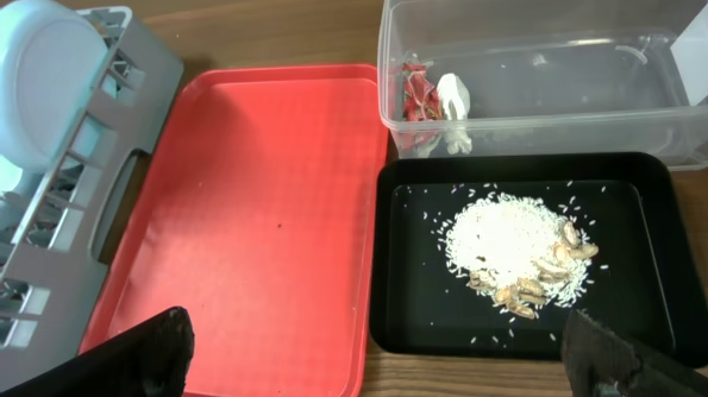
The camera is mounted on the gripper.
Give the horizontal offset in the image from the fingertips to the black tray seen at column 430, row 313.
0.049 m to the right
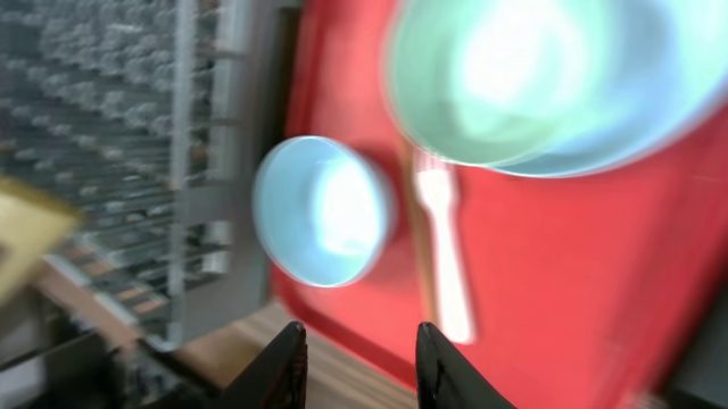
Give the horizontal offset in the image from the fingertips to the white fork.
0.054 m to the right
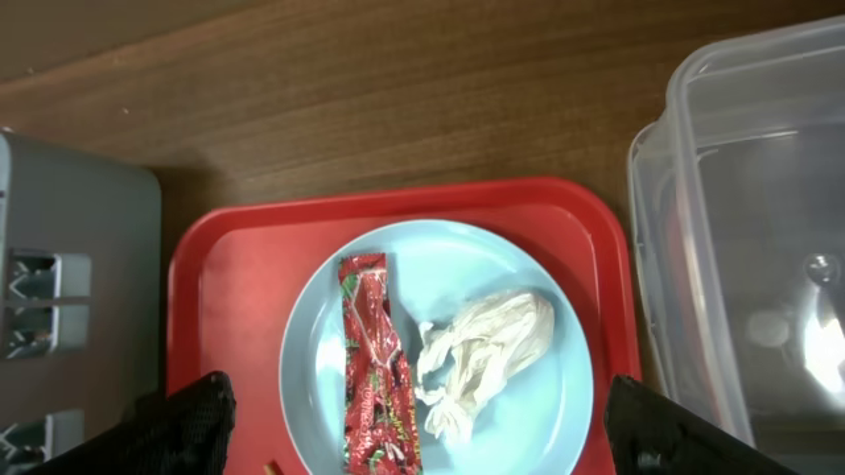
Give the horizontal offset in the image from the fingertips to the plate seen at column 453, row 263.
0.021 m to the right
